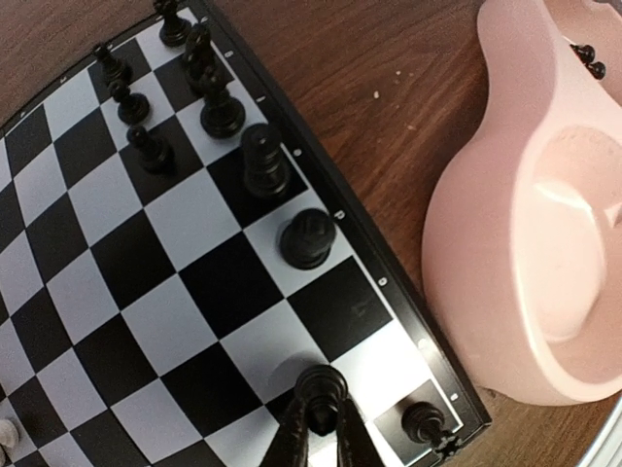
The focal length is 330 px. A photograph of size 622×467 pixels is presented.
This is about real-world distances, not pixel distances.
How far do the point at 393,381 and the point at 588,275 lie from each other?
0.14m

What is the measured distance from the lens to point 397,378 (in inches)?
4.94

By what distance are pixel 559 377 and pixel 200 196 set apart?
162 millimetres

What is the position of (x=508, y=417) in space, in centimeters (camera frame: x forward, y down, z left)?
(14.5, 9.7, -10.5)

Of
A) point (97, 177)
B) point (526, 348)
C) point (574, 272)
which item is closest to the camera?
point (526, 348)

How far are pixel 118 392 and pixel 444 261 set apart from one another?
15.3 cm

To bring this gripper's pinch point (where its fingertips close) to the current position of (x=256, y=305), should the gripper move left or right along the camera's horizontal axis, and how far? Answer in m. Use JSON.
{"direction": "left", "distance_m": 0.026}

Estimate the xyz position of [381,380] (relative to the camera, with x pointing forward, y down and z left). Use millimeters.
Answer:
(125, 56, -25)

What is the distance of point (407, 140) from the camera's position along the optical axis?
157 mm

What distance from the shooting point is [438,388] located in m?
0.13

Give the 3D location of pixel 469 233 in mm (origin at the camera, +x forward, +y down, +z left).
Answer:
(121, -4, -59)

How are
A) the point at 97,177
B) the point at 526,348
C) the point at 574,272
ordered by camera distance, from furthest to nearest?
the point at 574,272 > the point at 97,177 > the point at 526,348

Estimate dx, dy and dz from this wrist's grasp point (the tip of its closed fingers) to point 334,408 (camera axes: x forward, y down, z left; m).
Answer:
(0.001, -0.001, -0.003)

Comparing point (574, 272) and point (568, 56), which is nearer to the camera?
point (568, 56)

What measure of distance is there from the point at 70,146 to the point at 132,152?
0.128ft

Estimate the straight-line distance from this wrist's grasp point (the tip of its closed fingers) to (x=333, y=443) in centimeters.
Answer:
4.1

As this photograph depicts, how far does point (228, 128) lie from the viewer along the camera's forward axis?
0.13 m

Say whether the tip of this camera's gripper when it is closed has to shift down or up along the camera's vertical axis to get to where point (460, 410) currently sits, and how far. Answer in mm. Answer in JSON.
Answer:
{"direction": "down", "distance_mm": 23}

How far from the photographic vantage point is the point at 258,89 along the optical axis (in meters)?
0.14

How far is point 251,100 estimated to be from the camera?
13.4 cm

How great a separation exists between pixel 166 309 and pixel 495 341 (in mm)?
131

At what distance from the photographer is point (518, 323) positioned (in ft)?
0.33

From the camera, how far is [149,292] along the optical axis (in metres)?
0.12

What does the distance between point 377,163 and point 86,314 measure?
0.15 m

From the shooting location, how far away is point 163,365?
0.12 m

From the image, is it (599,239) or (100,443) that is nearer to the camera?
(100,443)

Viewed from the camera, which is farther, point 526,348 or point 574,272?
point 574,272
